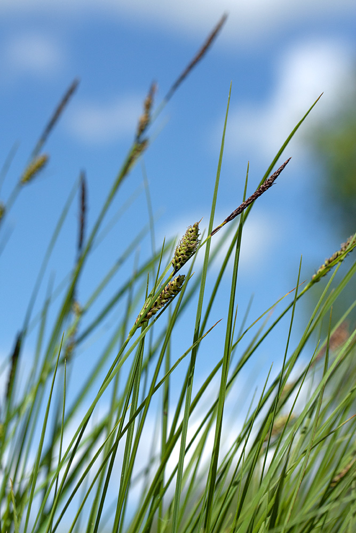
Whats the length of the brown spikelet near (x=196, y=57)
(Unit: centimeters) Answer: 4.1 cm
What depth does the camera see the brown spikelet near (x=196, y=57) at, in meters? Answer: 0.283 m
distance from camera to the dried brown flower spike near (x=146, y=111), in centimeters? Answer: 29.2 cm
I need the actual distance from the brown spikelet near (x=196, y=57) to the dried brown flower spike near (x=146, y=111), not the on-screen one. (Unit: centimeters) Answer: 2.9 cm
